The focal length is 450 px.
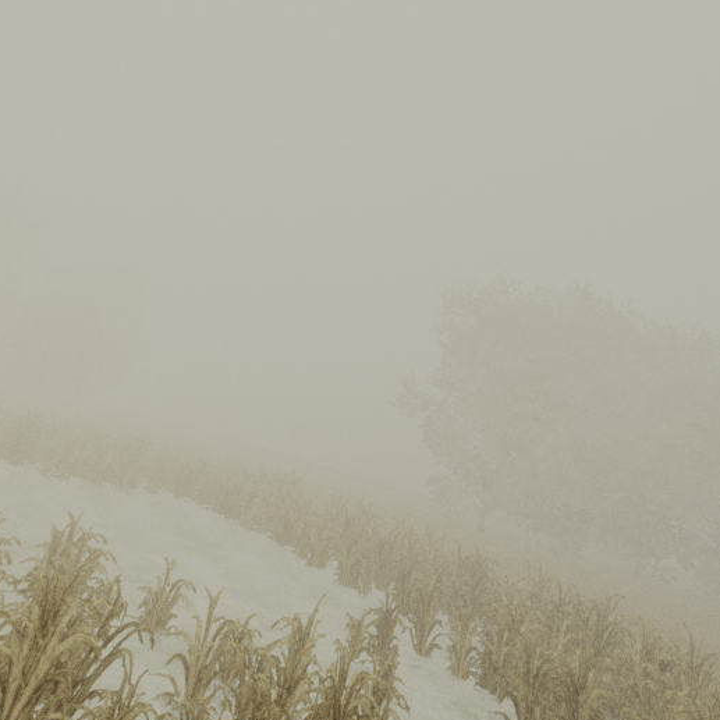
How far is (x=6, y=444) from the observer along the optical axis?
15665mm

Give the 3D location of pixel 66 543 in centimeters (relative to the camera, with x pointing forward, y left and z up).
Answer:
(714, 502, -315)

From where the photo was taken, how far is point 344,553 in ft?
41.8

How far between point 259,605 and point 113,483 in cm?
903

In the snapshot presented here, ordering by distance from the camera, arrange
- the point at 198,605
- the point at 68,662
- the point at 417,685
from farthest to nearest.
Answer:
1. the point at 198,605
2. the point at 417,685
3. the point at 68,662

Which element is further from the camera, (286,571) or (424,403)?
(424,403)

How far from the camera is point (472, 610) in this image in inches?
451

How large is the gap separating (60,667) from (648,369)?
32615 mm

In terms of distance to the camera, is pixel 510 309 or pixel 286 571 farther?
pixel 510 309

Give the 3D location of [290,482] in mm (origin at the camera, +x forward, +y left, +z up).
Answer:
(21015, 3414, -5934)

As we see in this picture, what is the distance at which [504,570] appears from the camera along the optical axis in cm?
2011

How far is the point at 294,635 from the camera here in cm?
639

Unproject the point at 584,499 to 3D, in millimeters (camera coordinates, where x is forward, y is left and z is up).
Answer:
(29874, -14442, -9154)

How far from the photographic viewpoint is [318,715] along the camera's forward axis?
4483 millimetres

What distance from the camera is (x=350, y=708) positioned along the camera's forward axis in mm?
5311

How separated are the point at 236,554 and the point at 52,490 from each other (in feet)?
24.4

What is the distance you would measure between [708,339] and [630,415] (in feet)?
21.7

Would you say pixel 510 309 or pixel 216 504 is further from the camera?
pixel 510 309

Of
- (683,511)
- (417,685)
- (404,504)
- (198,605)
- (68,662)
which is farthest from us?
(404,504)

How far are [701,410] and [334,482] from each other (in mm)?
25552
